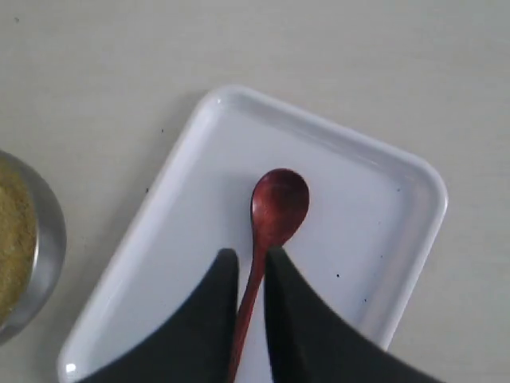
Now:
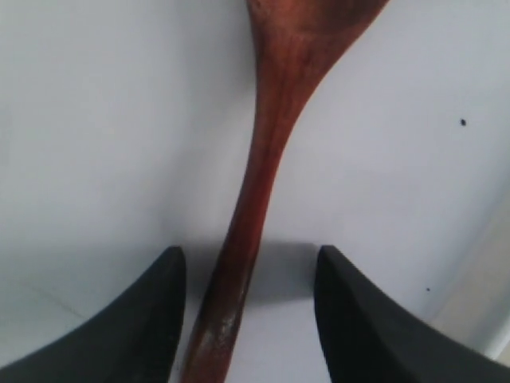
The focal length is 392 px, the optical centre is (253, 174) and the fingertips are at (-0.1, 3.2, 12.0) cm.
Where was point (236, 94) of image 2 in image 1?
[245, 255]
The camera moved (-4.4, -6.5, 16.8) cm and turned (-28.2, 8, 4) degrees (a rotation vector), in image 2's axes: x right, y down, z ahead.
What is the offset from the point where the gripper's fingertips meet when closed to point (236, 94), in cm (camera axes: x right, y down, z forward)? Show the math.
Same point in image 1: (245, 255)
Lens distortion: small
Without the rotation = (245, 255) rotated by (28.2, -8, -4) degrees = (187, 60)
Disparity in x = 187 - 236 = -49 px
Pixels from centre = 187 - 253 = -66 px
Depth = (focal length · move right - pixels from centre · move ahead) / disparity = (392 · (-4.4) - (-66) · 16.8) / (-49) = (-1724.8 - (-1108.8)) / (-49) = -616 / (-49) = 12.6 cm
Right of the camera = (x - centre x) · depth / focal length = (236 - 253) · 12.6 / 392 = -0.5 cm
Down from the camera = (y - centre y) · depth / focal length = (94 - 174) · 12.6 / 392 = -2.6 cm
From the fingertips = (right, down, depth) - fingertips = (-0.5, -2.6, 12.6) - (-0.1, 3.2, 12.0) = (-0.4, -5.8, 0.6) cm
Between the fingers? no
